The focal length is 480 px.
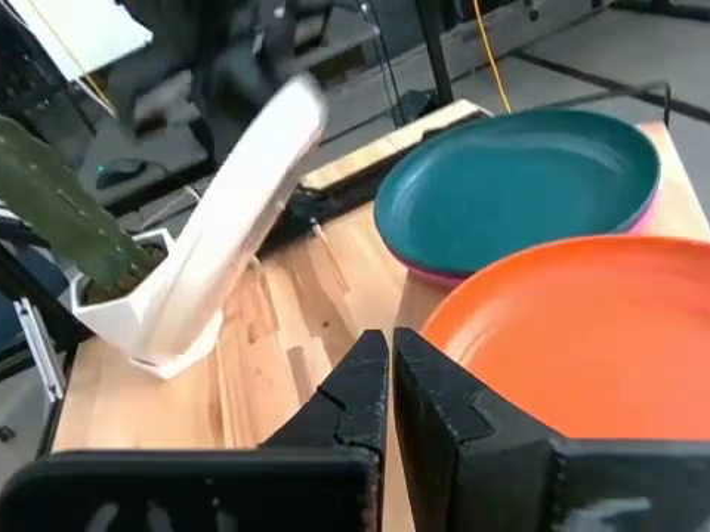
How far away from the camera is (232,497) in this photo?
0.114ft

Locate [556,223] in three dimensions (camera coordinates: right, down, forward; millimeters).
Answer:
(143, -30, 342)

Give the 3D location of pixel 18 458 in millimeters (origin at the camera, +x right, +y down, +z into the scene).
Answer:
(-1362, 781, 1876)

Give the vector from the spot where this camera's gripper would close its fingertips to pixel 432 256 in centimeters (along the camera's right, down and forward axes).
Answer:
(4.8, -2.6, 23.7)

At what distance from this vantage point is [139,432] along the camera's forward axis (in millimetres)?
550

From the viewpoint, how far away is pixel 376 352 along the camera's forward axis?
0.292 ft

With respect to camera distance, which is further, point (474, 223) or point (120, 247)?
point (120, 247)

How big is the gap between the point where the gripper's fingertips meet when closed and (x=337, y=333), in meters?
0.459

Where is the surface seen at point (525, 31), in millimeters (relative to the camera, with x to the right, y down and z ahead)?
(1192, -1640, 3360)

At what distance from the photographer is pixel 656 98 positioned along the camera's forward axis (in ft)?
7.280

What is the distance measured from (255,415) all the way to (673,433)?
39.9 cm

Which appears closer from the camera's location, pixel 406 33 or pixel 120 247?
pixel 120 247

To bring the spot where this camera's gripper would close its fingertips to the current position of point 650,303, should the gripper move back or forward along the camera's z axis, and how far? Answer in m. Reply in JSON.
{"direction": "forward", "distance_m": 0.146}

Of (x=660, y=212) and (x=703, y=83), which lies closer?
(x=660, y=212)

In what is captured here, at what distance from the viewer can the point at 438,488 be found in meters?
0.068

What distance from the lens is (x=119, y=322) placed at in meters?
0.535

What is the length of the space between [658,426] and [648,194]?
14.8 centimetres

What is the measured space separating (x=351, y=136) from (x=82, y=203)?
265.8cm

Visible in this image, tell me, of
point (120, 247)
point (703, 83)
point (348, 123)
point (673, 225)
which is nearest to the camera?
point (673, 225)

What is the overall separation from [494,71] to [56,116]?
2966 mm

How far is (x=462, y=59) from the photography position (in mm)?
3310

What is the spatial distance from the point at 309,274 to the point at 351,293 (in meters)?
0.086

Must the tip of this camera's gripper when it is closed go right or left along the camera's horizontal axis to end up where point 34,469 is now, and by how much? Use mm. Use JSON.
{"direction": "left", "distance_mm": 31}

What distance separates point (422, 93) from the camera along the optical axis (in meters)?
2.938

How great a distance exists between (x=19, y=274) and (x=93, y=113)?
312.9 cm

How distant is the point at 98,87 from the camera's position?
3.104 metres

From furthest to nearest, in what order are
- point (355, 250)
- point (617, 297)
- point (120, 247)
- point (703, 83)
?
point (703, 83) → point (355, 250) → point (120, 247) → point (617, 297)
